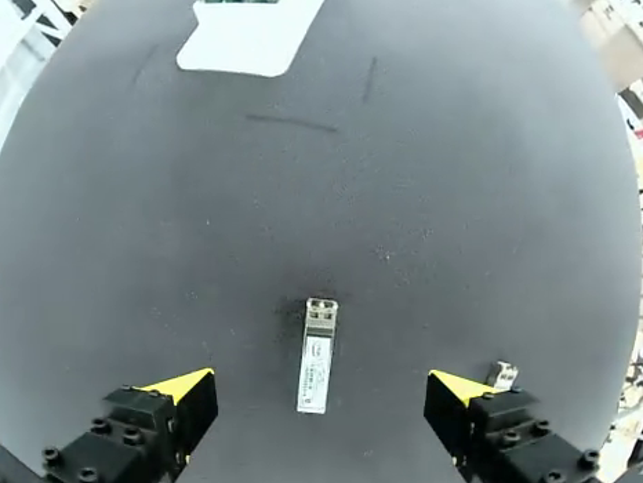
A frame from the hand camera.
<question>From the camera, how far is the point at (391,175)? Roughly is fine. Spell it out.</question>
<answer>six inches</answer>
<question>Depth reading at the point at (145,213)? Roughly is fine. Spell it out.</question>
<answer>six inches</answer>
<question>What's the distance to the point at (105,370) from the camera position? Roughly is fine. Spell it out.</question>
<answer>five inches</answer>
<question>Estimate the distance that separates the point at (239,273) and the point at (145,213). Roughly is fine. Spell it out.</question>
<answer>three inches</answer>
